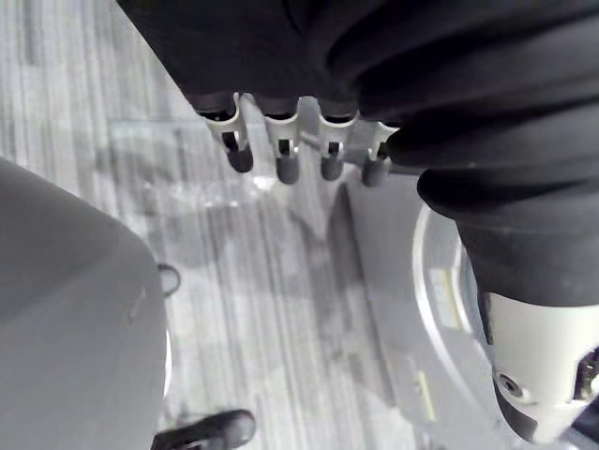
The camera is separated from the spot at pixel (521, 352) by 9.5 centimeters.
The spot at pixel (52, 67) is at a depth of 53.1 centimeters.
Measured from the camera, the spot at pixel (32, 108) is 51.5 centimeters away.
The distance from the spot at pixel (52, 67) to the spot at pixel (332, 240) is 62.4 centimeters.
Relative to the camera, the spot at pixel (347, 401) sits at a depth of 59.6 centimeters.
The photo places the spot at pixel (216, 57) at a depth of 6.8 centimeters.
